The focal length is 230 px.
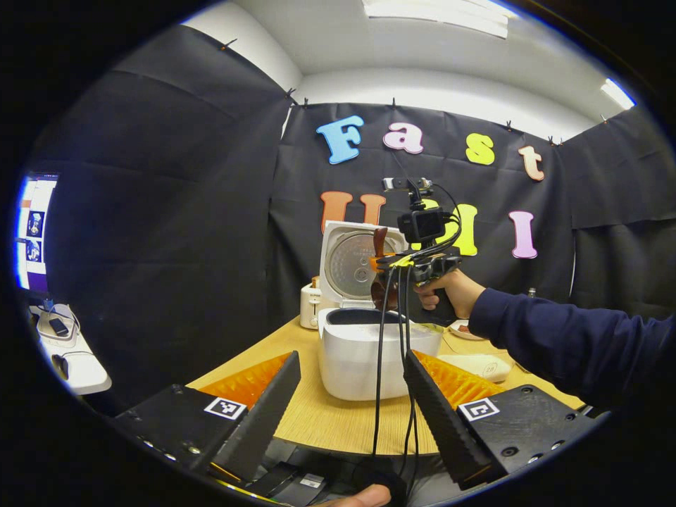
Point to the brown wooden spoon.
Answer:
(379, 291)

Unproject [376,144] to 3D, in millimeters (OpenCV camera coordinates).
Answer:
(185, -652, 1034)

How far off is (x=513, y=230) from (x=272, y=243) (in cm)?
121.9

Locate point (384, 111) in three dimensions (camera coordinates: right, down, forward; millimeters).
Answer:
(239, -925, 1023)

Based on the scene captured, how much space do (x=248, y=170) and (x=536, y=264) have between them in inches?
59.25

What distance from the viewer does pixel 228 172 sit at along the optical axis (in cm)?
81.6

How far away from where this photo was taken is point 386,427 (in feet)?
0.813

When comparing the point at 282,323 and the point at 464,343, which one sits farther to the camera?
the point at 282,323

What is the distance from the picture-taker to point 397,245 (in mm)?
562

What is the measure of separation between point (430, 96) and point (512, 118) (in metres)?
0.583

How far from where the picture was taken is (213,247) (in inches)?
31.44

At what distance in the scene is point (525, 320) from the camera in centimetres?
20.8

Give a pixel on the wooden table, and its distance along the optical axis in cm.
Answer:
[335, 426], 25.1 cm

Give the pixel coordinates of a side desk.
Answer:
(70, 360)

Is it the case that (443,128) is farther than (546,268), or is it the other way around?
(443,128)

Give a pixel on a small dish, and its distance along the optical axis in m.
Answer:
(462, 327), 0.740 m

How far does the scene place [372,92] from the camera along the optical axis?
1.048 metres

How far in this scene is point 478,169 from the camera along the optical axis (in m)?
0.922

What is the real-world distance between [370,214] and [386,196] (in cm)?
12.7

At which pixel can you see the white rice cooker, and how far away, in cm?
(362, 355), 30.5 cm

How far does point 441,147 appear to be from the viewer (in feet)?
3.167

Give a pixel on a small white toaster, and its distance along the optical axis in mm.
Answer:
[309, 306], 713 mm
